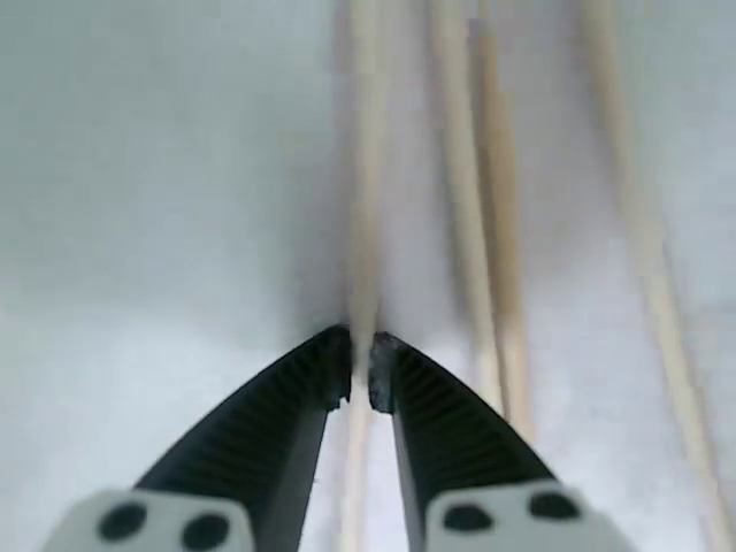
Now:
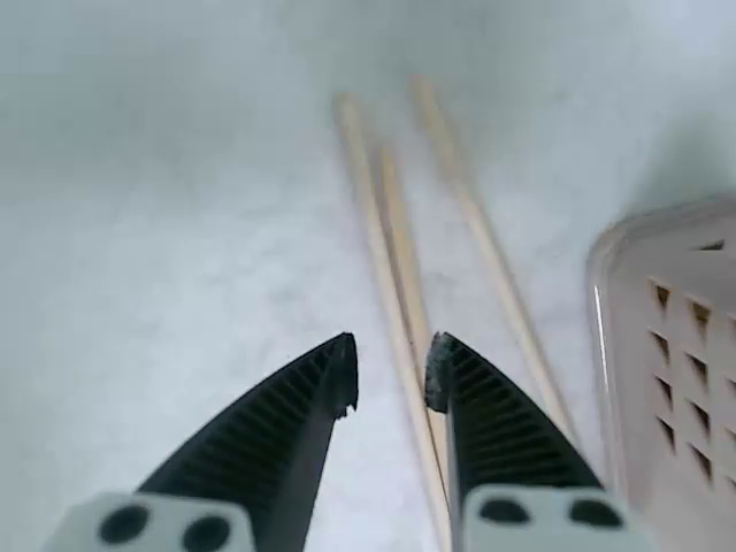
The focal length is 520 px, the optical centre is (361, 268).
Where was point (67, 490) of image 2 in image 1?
[26, 486]
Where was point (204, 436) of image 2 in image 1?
on the gripper
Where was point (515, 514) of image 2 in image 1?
on the gripper
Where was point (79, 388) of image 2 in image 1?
[35, 362]
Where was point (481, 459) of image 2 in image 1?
on the gripper
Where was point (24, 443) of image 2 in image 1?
out of view
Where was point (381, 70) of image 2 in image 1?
out of view
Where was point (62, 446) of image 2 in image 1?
[17, 434]
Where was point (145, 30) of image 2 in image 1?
out of view
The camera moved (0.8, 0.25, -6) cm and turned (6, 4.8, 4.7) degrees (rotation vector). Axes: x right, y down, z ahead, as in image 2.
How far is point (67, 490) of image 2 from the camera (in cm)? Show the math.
Match in image 1: (26, 486)
Lens distortion: small
With the camera's turn undone = (26, 486) rotated by (-6, -4.8, -4.7) degrees = (-37, 602)
Shift in y = 602 - 490 = 112 px
Pixels from centre = 602 - 268 = 334 px
Depth = (focal length × move down - pixels from centre × move ahead) / shift = (520 × 0.25 - 334 × (-6)) / 112 = (130 - (-2004)) / 112 = 2134 / 112 = 19.1 cm
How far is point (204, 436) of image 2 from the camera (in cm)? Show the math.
Match in image 1: it moves with the camera, so can't triangulate
Depth ≈ 9.4 cm
